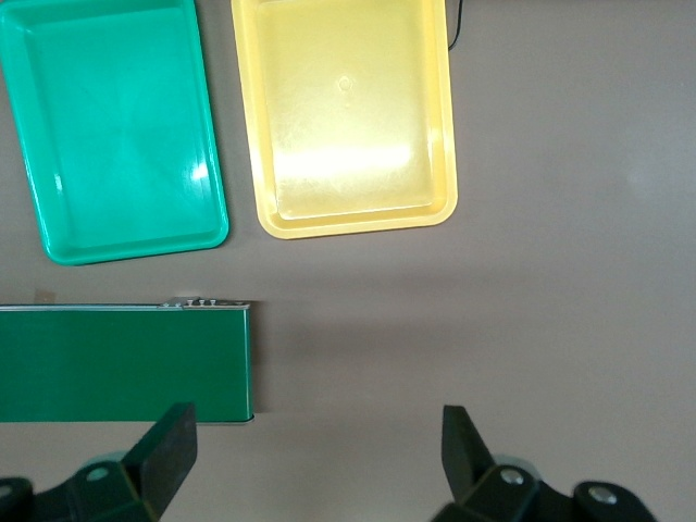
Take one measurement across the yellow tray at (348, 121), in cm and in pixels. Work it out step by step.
Actual size ≈ 26.5 cm
Edge pixels: (246, 120), (452, 107)
Size in pixels = √((452 − 246)² + (120 − 107)²) = 206 px
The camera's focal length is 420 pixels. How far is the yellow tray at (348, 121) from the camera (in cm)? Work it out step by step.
Depth = focal length × actual size / size in pixels = 420 × 26.5 / 206 = 54.0 cm
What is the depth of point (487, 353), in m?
0.606
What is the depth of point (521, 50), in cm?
55.1
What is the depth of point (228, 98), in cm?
55.7
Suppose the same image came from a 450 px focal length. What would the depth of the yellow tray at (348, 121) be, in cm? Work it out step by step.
Depth = focal length × actual size / size in pixels = 450 × 26.5 / 206 = 57.9 cm
